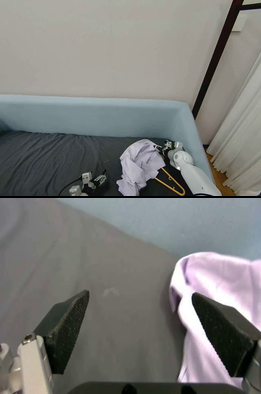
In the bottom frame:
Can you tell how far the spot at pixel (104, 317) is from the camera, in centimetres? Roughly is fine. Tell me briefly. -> Maybe 22 centimetres.
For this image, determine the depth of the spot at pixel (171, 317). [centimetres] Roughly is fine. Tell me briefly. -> 28 centimetres from the camera.
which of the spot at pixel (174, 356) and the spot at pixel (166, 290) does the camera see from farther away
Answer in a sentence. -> The spot at pixel (166, 290) is the more distant one.
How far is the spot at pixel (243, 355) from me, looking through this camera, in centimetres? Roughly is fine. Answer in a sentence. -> I'd estimate 7 centimetres.
